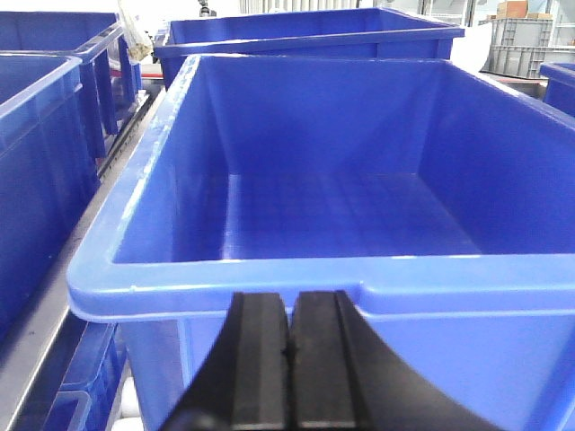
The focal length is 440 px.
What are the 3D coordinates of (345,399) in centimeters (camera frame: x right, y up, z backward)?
(1.0, -3.3, -7.5)

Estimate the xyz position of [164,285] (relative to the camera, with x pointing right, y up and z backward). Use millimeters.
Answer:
(-48, -33, -174)

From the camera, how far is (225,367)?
83 millimetres

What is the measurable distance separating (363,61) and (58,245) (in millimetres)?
429

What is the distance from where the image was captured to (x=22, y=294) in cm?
38.9

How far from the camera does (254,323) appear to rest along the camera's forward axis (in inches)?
3.81

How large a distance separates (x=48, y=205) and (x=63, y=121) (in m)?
0.098

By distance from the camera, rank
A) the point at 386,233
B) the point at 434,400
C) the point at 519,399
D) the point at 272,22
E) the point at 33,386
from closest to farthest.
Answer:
the point at 434,400 < the point at 519,399 < the point at 33,386 < the point at 386,233 < the point at 272,22

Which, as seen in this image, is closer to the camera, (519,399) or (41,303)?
(519,399)

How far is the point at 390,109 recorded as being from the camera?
62.5 centimetres

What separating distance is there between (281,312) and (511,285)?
123 mm

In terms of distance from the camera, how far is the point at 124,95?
882mm

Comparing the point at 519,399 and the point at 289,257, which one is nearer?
the point at 519,399

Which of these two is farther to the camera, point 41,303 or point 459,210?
point 459,210

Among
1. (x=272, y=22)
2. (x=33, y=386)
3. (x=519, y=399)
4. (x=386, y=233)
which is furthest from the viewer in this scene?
(x=272, y=22)

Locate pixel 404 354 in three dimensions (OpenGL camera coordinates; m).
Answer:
(0.053, -0.070, -0.204)

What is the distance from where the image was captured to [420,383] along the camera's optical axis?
0.076m

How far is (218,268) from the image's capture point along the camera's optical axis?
184mm

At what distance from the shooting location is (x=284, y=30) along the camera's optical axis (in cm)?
93.2

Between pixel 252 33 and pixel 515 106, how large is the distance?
24.52 inches

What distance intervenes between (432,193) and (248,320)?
559 millimetres

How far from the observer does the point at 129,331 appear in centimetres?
19.4

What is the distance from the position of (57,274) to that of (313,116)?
37.3 cm
